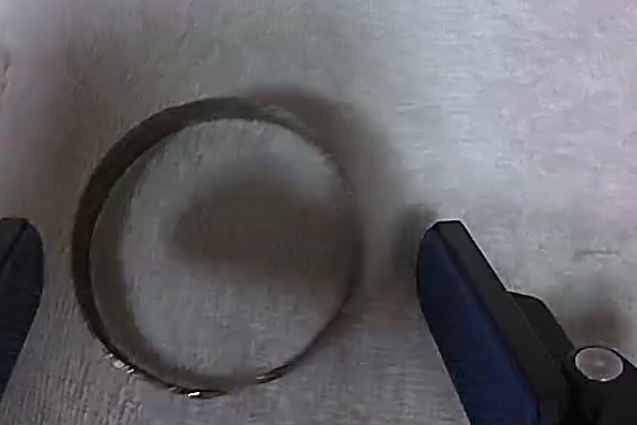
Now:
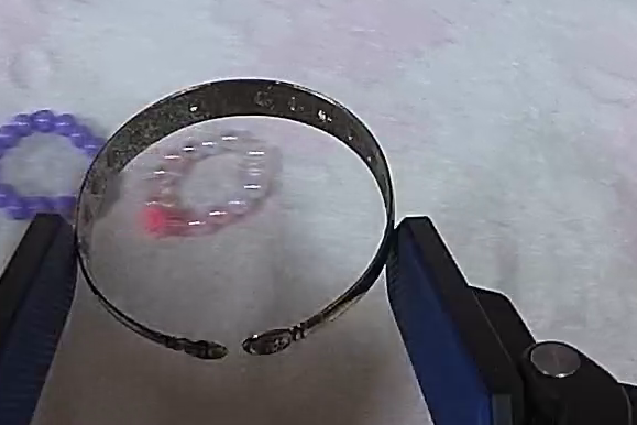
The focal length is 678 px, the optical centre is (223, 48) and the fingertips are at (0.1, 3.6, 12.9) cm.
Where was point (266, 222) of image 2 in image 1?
out of view
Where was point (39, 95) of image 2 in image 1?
out of view
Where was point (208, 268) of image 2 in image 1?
out of view
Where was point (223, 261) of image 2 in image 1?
out of view
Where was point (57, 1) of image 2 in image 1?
out of view
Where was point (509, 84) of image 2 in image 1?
out of view
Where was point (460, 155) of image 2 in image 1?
[246, 18]
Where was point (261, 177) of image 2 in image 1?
out of view
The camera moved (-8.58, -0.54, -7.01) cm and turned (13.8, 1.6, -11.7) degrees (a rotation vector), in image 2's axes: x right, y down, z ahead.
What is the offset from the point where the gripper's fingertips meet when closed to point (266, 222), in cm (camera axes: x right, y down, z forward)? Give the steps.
In image 1: out of view, so can't triangulate
Estimated depth ≈ 21.5 cm
Right of the camera ≈ 1.4 cm
Down from the camera ≈ 5.7 cm
From the fingertips = (right, down, depth) − fingertips = (1.4, 5.7, 21.5) − (0.1, 3.6, 12.9) = (1.3, 2.1, 8.6) cm
If I closed now, would that point be between the fingertips? no
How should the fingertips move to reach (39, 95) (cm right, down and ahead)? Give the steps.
In image 1: out of view, so can't triangulate
Estimated depth ≈ 28.7 cm
Right of the camera ≈ -8.0 cm
Down from the camera ≈ 2.0 cm
From the fingertips = (right, down, depth) − fingertips = (-8.0, 2.0, 28.7) − (0.1, 3.6, 12.9) = (-8.1, -1.6, 15.8) cm
If I closed now, would that point be between the fingertips? no
